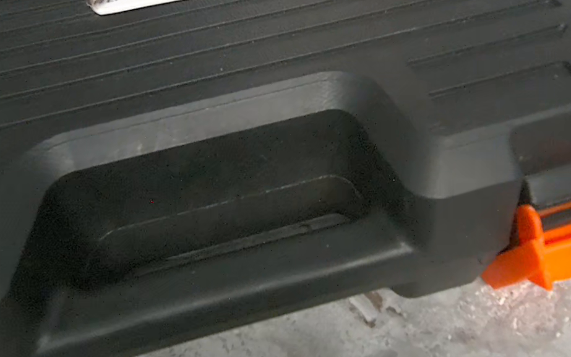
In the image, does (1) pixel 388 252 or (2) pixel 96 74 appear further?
(2) pixel 96 74

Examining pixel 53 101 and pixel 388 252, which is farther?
pixel 53 101

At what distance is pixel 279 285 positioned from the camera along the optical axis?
0.426 ft

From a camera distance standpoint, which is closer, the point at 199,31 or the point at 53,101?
the point at 53,101

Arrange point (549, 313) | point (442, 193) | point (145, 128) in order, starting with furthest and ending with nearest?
point (549, 313)
point (145, 128)
point (442, 193)

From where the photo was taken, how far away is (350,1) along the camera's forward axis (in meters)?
0.18

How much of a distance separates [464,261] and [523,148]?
0.126 feet

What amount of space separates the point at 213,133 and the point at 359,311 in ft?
0.30

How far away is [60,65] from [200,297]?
108 millimetres

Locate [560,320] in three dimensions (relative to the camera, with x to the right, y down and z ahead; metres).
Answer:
(0.105, 0.050, 0.161)

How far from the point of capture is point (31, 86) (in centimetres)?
16.0

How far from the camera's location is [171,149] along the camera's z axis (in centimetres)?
14.0

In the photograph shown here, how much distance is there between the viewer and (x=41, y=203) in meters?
0.13

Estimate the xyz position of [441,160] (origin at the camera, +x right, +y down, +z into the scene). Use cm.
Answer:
(4.4, -0.5, 11.8)

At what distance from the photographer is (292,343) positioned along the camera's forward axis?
0.17m

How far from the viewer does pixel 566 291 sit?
0.546 ft

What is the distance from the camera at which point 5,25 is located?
0.638ft

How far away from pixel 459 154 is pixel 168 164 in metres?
0.09

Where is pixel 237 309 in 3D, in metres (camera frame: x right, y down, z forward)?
(-0.015, 0.038, 0.131)

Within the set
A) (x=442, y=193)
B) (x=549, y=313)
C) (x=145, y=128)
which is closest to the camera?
(x=442, y=193)

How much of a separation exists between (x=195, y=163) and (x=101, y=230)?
4.4cm

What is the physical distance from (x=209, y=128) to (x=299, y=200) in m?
0.05

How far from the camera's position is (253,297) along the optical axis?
0.13m
